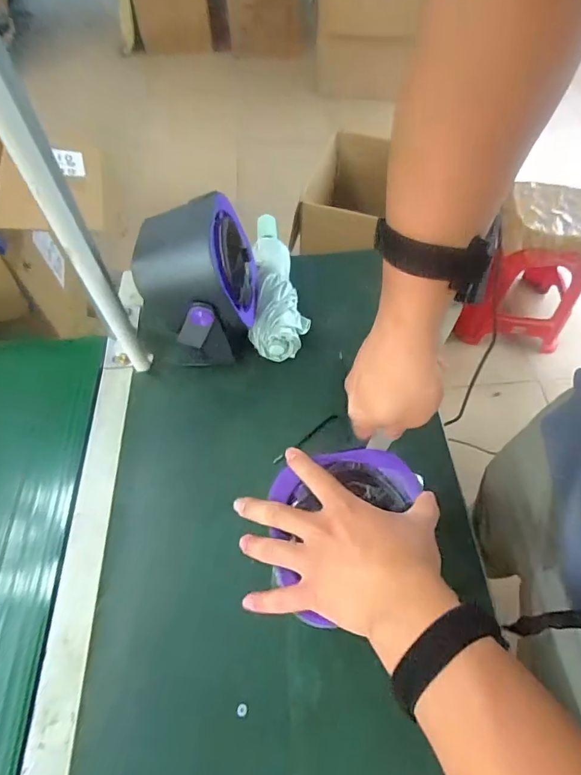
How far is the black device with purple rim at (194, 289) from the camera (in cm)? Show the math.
Endpoints: (201, 195), (201, 366)
Physical size: about 21.7 cm
Size in pixels = 366 - 195 = 171 px
Focal length: about 450 px
Depth = focal length * physical size / size in pixels = 450 * 21.7 / 171 = 57.1 cm
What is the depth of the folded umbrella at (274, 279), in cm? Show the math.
Endpoints: (273, 216), (266, 359)
Physical size: about 21.4 cm
Size in pixels = sqrt((273 - 266)^2 + (359 - 216)^2) = 143 px
Depth = focal length * physical size / size in pixels = 450 * 21.4 / 143 = 67.3 cm
